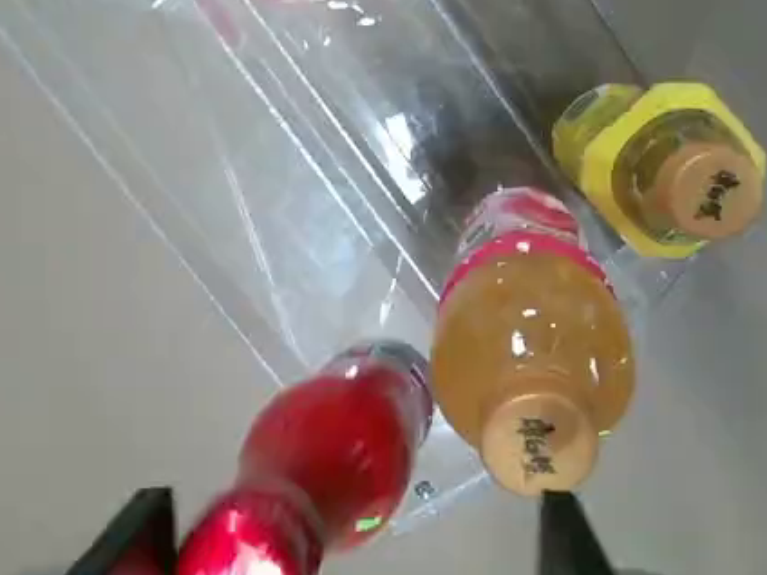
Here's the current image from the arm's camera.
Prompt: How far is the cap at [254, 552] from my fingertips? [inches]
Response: 1.4 in

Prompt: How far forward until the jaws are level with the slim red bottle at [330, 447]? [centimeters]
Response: 1.8 cm

